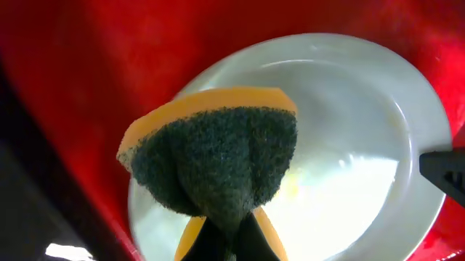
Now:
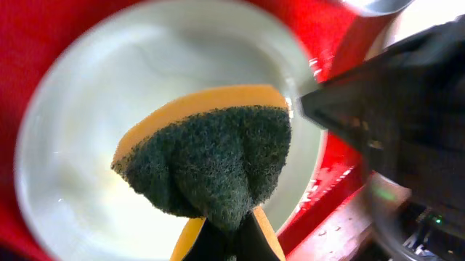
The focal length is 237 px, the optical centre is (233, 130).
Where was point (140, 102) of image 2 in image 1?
hidden
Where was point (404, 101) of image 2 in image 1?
out of view
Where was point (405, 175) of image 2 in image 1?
out of view
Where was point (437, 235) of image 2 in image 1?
out of view
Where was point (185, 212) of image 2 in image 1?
on the gripper
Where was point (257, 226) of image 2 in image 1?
on the gripper
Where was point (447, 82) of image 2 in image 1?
out of view
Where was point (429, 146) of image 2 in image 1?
out of view
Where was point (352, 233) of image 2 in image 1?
out of view
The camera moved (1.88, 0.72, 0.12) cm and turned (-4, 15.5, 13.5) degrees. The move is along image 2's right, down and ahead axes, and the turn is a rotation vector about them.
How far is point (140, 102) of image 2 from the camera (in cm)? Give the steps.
Match in image 1: hidden, so can't triangulate
Estimated depth ≈ 13.4 cm
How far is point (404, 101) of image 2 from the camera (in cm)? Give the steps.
Match in image 1: out of view, so can't triangulate
Estimated depth ≈ 10.9 cm
